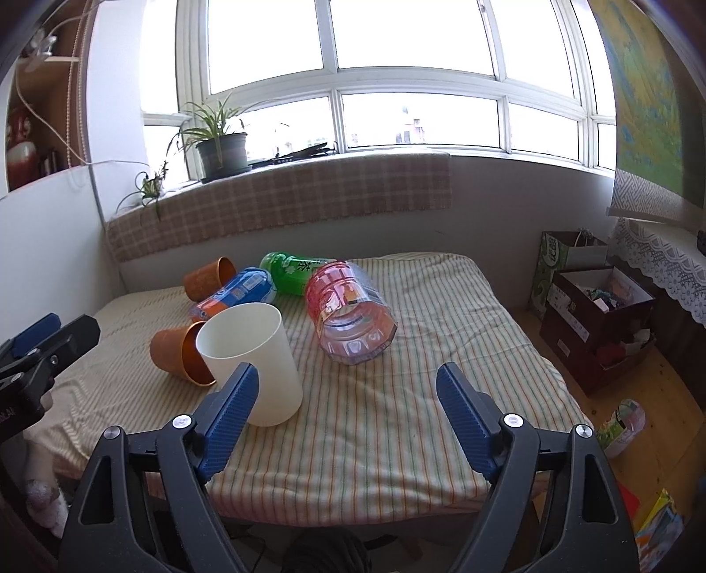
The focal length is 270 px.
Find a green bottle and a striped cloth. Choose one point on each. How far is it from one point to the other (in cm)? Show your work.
Green bottle: at (290, 271), depth ≈ 38.6 cm
Striped cloth: at (369, 448), depth ≈ 19.0 cm
Gap in the image plane ≈ 18.3 cm
Depth gap = 38.6 − 19.0 = 19.6 cm
Total distance = √(gap in the image plane² + depth gap²) = √(18.3² + 19.6²) = 26.8 cm
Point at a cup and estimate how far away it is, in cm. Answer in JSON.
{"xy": [212, 277], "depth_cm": 39.9}
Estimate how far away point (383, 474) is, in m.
0.167
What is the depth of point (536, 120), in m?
1.025
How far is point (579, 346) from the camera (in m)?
0.417
